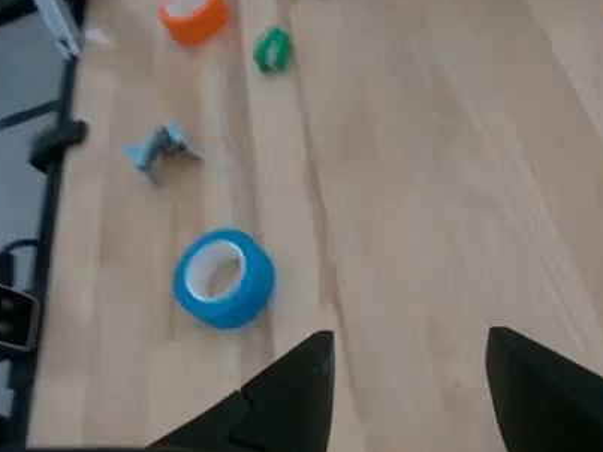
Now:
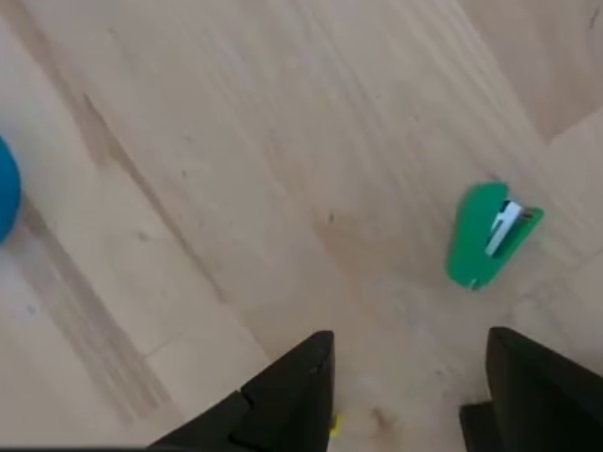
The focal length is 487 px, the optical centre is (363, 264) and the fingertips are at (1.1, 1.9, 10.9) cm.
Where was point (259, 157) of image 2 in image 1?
[421, 331]
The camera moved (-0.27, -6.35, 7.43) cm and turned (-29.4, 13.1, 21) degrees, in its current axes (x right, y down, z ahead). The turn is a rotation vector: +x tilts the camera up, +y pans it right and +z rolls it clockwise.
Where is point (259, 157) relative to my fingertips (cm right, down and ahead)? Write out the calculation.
In image 1: (421, 331)
Lens distortion: small
Without the rotation = (421, 331) rotated by (29.4, -13.1, -21) degrees = (282, 70)
Parallax in y = 70 - 157 = -87 px
Pixels from centre = 70 - 264 = -194 px
Depth = (focal length × move down - pixels from centre × move ahead) / parallax = (487 × (-6.35) - (-194) × 7.43) / (-87) = (-3092.45 - (-1441.42)) / (-87) = -1651.03 / (-87) = 19.0 cm
Right of the camera = (x - centre x) × depth / focal length = (259 - 363) × 19.0 / 487 = -4.1 cm
Down from the camera = (y - centre y) × depth / focal length = (157 - 264) × 19.0 / 487 = -4.2 cm
Offset = (right, down, depth) - fingertips = (-4.1, -4.2, 19.0) - (1.1, 1.9, 10.9) = (-5.2, -6.1, 8.1) cm
Between the fingers? no
